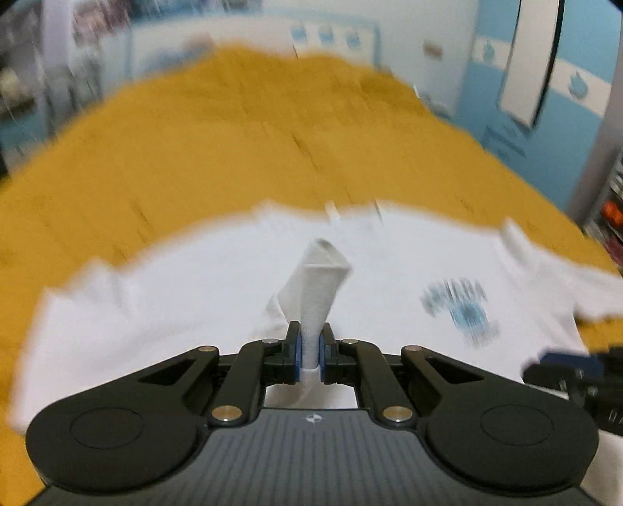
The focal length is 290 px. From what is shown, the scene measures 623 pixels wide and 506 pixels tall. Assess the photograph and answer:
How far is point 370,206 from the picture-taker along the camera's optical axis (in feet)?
1.417

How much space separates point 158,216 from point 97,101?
158.8 centimetres

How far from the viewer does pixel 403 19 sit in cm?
131.7

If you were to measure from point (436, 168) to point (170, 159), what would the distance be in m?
0.569

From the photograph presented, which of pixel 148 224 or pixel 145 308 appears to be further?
pixel 148 224

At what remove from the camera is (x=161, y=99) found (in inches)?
31.90

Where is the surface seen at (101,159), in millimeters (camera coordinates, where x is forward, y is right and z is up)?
(510, -487, 237)

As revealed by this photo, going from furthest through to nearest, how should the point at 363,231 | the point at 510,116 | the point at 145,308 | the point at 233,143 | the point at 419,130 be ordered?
the point at 510,116
the point at 419,130
the point at 233,143
the point at 363,231
the point at 145,308

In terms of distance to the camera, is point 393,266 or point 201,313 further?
point 393,266

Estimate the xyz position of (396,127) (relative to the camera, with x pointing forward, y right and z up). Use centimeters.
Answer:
(79.3, 25.9, 40.8)

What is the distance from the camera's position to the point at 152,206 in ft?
1.262

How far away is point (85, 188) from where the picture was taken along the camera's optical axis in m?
0.408

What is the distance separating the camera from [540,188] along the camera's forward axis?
1.235 meters

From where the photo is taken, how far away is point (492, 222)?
0.434 m

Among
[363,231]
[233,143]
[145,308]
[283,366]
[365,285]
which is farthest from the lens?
[233,143]

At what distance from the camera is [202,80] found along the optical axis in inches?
37.39

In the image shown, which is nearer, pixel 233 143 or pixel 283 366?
pixel 283 366

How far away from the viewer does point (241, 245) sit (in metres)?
0.335

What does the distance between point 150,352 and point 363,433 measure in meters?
0.224

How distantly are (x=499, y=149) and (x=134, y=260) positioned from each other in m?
2.023

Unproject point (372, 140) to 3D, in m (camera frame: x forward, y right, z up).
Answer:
(0.666, 0.150, 0.301)

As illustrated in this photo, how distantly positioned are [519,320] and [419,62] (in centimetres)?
197.6

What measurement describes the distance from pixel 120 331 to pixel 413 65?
6.963 ft
